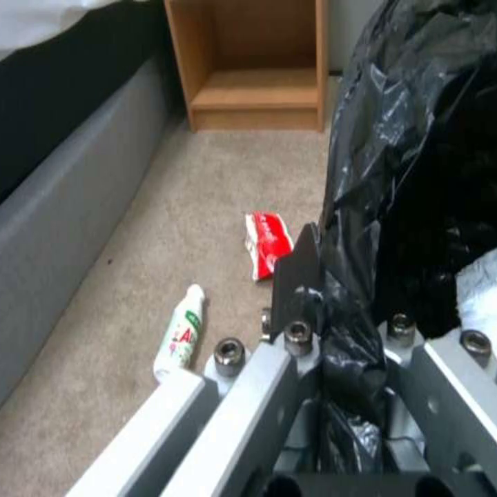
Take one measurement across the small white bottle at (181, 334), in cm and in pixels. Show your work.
Real size ~ 4.9 cm
Opposite edges: (167, 329), (198, 341)
Size in the image = sqrt((198 - 167)**2 + (341 - 329)**2) = 33 px
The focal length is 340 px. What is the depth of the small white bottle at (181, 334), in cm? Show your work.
Depth = focal length * real size / size in the image = 340 * 4.9 / 33 = 50.5 cm
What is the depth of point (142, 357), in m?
0.550
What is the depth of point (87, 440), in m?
0.473
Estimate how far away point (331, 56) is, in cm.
110.5
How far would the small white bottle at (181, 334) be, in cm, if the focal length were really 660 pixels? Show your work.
Depth = focal length * real size / size in the image = 660 * 4.9 / 33 = 98.0 cm
